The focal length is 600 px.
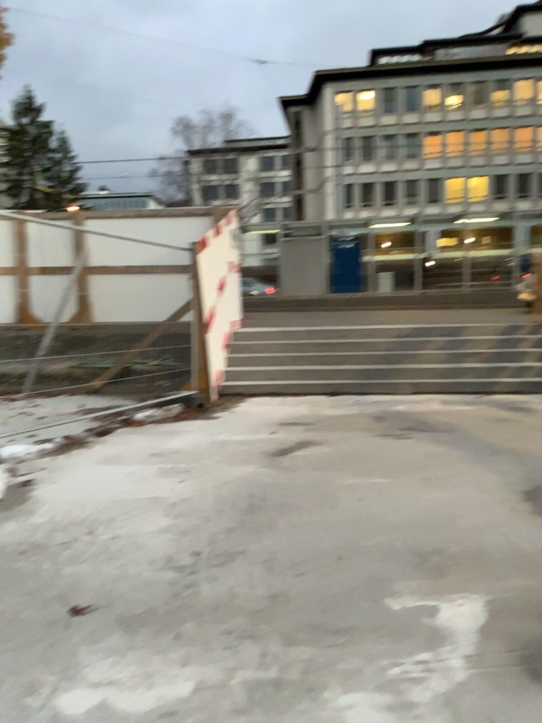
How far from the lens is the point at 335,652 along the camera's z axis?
237 centimetres

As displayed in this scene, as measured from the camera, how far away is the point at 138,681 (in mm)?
2236

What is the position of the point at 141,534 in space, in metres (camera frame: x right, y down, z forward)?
(-0.75, 1.05, 3.51)

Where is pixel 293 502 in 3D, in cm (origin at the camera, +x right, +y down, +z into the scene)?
(15, 97, 391)

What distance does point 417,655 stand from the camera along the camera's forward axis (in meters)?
2.34

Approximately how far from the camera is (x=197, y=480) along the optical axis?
4.38 m

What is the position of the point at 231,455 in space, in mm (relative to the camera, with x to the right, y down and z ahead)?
(-318, 837, 4969)

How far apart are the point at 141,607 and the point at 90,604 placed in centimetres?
24

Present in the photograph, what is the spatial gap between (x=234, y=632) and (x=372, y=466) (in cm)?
225

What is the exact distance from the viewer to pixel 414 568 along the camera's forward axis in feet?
9.91

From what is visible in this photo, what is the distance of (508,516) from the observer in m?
3.58

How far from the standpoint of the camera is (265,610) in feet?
8.82

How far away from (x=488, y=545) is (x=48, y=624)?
7.34ft

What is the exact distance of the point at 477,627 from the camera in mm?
2502

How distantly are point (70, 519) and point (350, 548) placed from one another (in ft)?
5.75

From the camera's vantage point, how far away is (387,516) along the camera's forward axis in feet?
11.9
